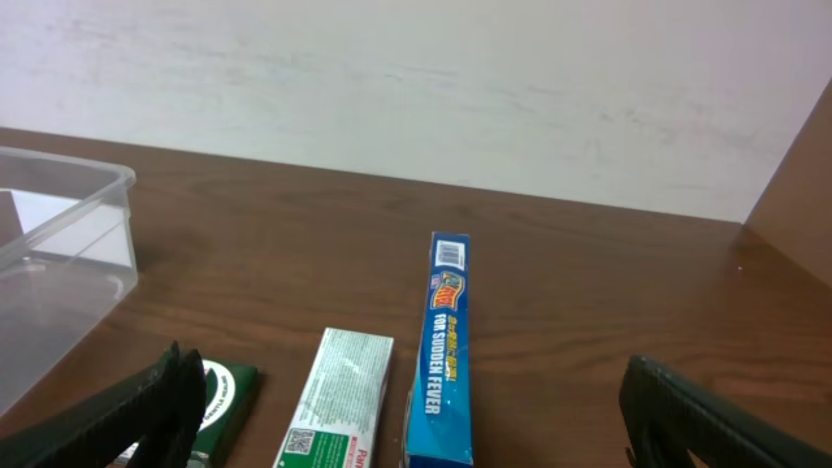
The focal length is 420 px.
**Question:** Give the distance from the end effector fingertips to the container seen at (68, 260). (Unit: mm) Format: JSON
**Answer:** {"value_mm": 289}

